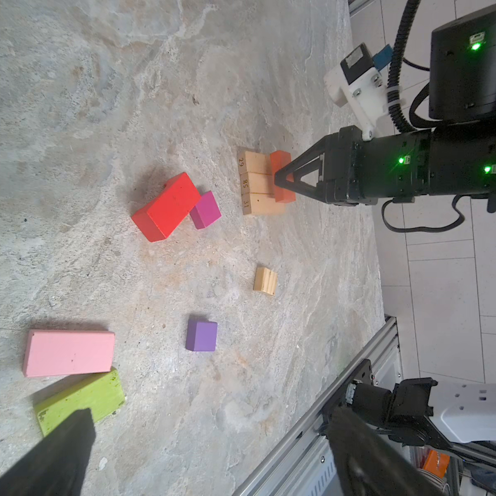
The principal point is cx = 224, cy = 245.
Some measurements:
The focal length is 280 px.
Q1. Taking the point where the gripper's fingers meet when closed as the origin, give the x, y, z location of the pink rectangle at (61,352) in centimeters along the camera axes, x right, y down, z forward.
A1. (-10.9, 0.9, 11.0)

